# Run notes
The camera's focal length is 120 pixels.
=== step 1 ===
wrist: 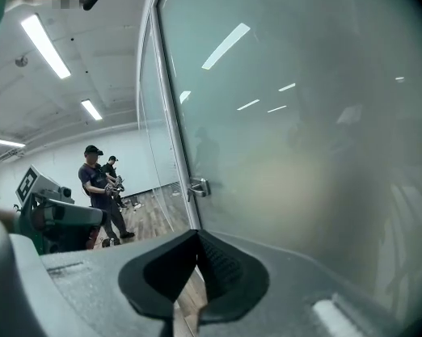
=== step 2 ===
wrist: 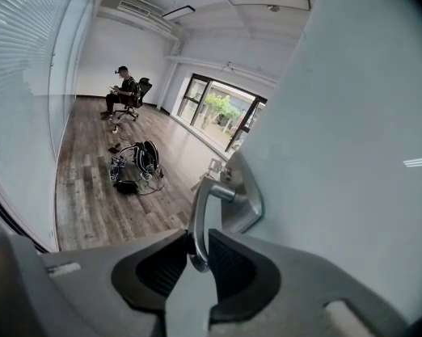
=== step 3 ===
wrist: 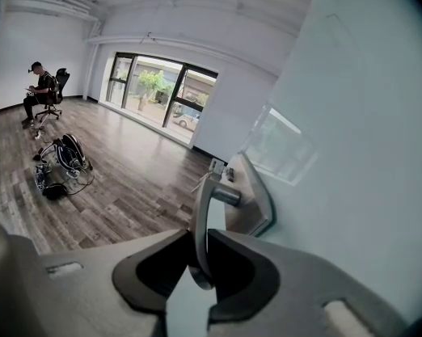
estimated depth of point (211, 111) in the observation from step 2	140.7 inches.
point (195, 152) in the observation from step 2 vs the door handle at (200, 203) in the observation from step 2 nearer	The door handle at (200, 203) in the observation from step 2.
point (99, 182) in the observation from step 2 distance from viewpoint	39.7 inches.
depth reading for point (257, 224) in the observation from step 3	4.8 inches.
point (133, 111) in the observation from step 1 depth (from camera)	152.5 inches.
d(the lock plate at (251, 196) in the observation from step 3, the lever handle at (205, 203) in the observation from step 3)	2.1 inches.
